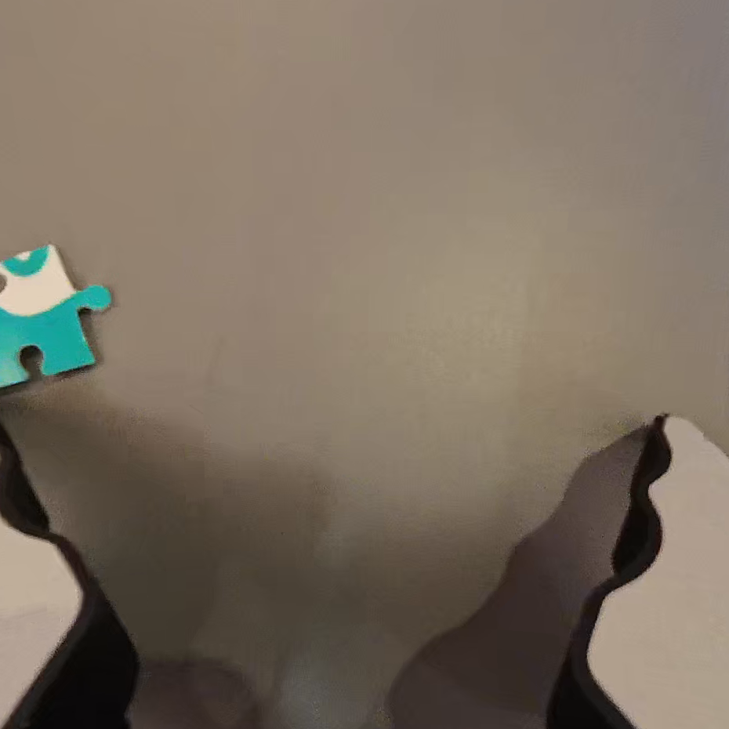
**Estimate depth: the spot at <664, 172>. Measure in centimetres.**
about 15.2 centimetres

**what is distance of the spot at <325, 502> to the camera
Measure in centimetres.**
about 13.0 centimetres

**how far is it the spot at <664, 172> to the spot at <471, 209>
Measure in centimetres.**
about 4.5 centimetres

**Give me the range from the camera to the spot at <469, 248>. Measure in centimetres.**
about 14.6 centimetres

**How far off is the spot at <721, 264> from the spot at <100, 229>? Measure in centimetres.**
about 13.8 centimetres

